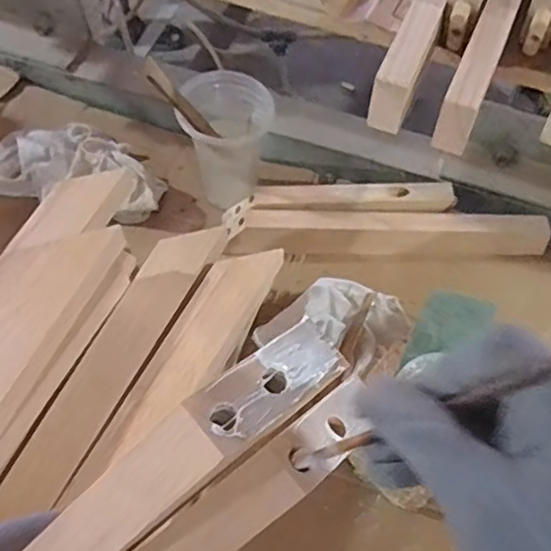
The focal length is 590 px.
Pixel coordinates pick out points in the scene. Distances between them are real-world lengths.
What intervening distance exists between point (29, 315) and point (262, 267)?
9.22 inches

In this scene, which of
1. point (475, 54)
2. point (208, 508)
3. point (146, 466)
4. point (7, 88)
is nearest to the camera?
point (146, 466)

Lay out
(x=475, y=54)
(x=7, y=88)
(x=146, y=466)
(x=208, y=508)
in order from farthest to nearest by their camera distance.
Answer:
(x=7, y=88) → (x=475, y=54) → (x=208, y=508) → (x=146, y=466)

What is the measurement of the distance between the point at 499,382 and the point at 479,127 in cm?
77.1

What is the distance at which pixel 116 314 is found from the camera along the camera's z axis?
0.605m

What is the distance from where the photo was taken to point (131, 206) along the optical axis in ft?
2.733

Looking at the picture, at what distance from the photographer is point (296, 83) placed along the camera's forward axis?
2208mm

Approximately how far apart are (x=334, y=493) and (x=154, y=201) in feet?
1.512

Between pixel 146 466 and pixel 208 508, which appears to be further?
pixel 208 508

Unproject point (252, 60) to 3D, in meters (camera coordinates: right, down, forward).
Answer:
(-0.074, -0.750, 2.350)

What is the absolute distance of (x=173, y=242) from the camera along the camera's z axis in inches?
25.52

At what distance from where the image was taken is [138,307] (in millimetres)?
614

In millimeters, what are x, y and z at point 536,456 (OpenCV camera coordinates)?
(80, 55, 171)

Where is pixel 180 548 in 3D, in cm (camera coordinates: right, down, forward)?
(-4.5, 12.7, 26.0)

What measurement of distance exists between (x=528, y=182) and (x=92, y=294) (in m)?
0.607

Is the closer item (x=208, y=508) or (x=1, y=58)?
(x=208, y=508)

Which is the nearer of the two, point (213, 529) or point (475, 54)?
point (213, 529)

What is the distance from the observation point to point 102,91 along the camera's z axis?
100.1 cm

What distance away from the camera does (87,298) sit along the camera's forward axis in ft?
1.861

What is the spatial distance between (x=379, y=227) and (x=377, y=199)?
38 mm

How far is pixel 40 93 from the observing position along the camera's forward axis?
100.5 centimetres

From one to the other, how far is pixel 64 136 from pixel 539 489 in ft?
2.839

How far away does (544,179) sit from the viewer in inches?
33.11
